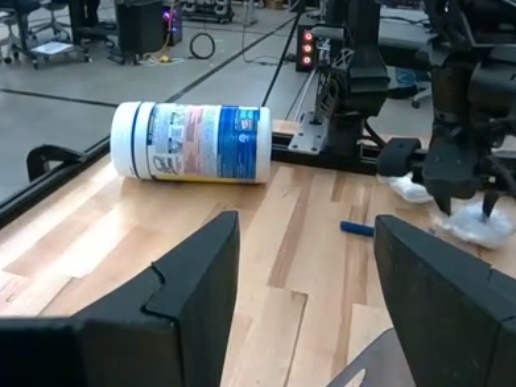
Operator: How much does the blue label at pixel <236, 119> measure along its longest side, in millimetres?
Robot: roughly 91 millimetres
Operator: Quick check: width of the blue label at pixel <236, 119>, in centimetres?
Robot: roughly 5.0 centimetres
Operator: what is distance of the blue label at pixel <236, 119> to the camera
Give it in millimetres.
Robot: roughly 566 millimetres
